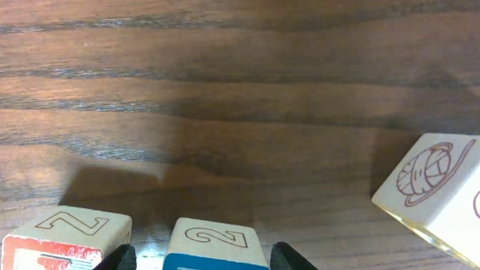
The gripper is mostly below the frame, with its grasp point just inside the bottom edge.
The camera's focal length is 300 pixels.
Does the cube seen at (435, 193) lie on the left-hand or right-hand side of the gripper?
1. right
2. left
1
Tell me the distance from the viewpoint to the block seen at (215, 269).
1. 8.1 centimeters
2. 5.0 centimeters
1
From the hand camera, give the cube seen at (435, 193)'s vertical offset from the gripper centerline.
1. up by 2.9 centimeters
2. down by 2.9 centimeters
1
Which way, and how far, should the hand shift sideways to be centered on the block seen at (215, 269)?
Right by 0.5 centimeters.
